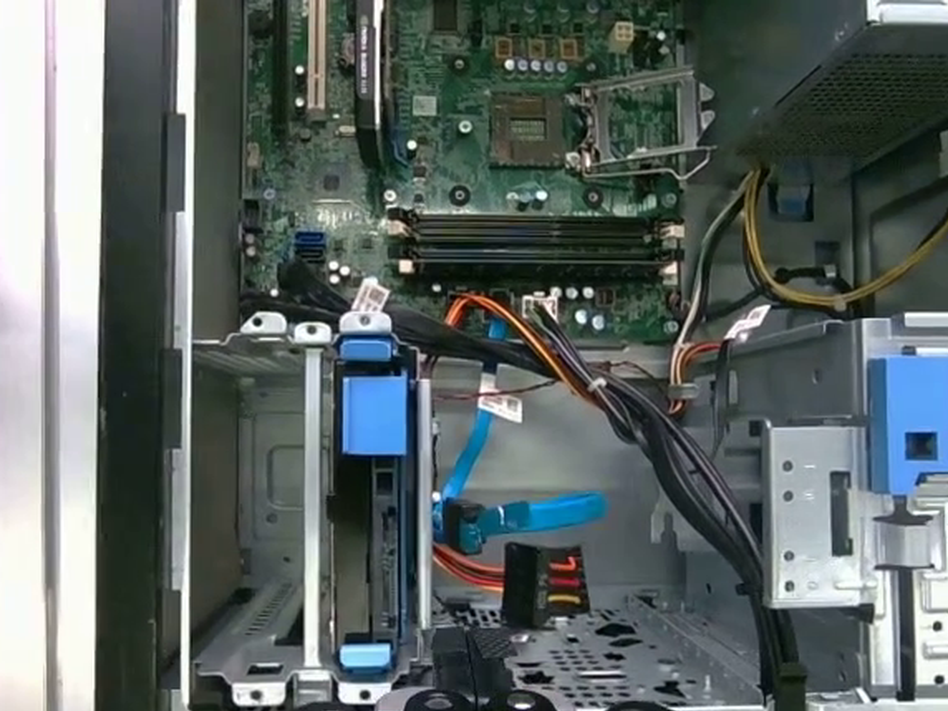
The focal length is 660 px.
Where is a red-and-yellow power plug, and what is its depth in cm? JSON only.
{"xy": [541, 582], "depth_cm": 19.4}
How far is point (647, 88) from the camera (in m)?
0.368
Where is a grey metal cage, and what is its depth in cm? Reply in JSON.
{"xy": [844, 481], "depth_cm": 21.9}
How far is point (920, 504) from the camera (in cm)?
21.8
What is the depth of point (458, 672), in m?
0.144
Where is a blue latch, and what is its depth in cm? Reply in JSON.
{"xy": [910, 425], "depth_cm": 21.1}
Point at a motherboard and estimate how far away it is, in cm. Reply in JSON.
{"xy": [529, 149], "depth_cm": 36.6}
